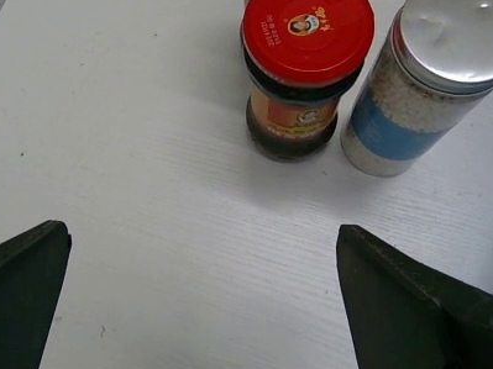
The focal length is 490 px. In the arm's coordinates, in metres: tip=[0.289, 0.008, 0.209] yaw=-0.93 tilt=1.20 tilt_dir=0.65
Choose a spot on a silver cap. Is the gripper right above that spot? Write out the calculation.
Silver cap: pixel (461, 30)
Going straight down, the gripper lands at: (219, 292)
Gap right in the image ≈ 0.115 m
Gap up in the image ≈ 0.102 m
Image right, in the arm's axes = (cos(yaw), sin(yaw)) = (cos(-0.93), sin(-0.93)) = (0.598, -0.802)
Image up, in the arm's axes = (-sin(yaw), cos(yaw)) = (0.802, 0.598)
Move = gap right × image right + gap up × image up = 0.115 × (0.598, -0.802) + 0.102 × (0.802, 0.598) = (0.151, -0.031) m
Target = tip + move = (0.289, 0.008) + (0.151, -0.031) = (0.440, -0.023) m
Length of the move = √(0.151² + (-0.031)²) = 0.154 m
Lined up (within 0.02 m)? 0.154 ≥ 0.02, so no
